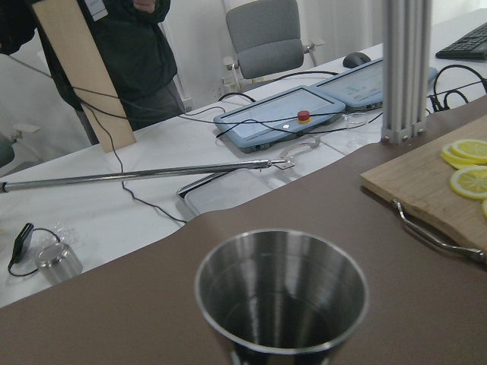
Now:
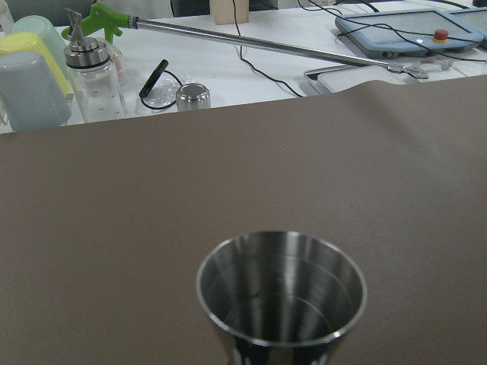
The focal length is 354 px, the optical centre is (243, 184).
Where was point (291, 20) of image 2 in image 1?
[178, 129]
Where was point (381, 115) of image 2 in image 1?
[207, 254]
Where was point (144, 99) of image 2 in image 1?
[16, 267]
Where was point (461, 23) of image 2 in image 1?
[325, 94]
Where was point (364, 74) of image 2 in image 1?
[230, 181]
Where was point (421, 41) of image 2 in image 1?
[287, 126]
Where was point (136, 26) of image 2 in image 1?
[5, 190]
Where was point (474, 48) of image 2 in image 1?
[342, 115]
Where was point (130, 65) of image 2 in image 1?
[12, 225]
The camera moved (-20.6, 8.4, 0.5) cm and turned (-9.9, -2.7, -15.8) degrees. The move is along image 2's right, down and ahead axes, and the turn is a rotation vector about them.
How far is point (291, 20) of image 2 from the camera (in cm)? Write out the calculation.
Match in image 1: (178, 129)
Lens distortion: small
Corrected for the turn = (178, 129) rotated by (9.9, 2.7, 15.8) degrees = (219, 51)
Shift in x = 219 - 291 = -72 px
Pixels from centre = 219 - 243 = -24 px
Depth = (focal length * move right - pixels from centre * move ahead) / shift = (354 * (-20.6) - (-24) * 0.5) / (-72) = (-7292.4 - (-12)) / (-72) = -7280.4 / (-72) = 101.1 cm
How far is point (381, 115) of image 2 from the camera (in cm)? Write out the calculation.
Match in image 1: (207, 254)
Lens distortion: small
Corrected for the turn = (207, 254) rotated by (9.9, 2.7, 15.8) degrees = (215, 183)
Shift in x = 215 - 381 = -166 px
Pixels from centre = 215 - 243 = -28 px
Depth = (focal length * move right - pixels from centre * move ahead) / shift = (354 * (-20.6) - (-28) * 0.5) / (-166) = (-7292.4 - (-14)) / (-166) = -7278.4 / (-166) = 43.8 cm
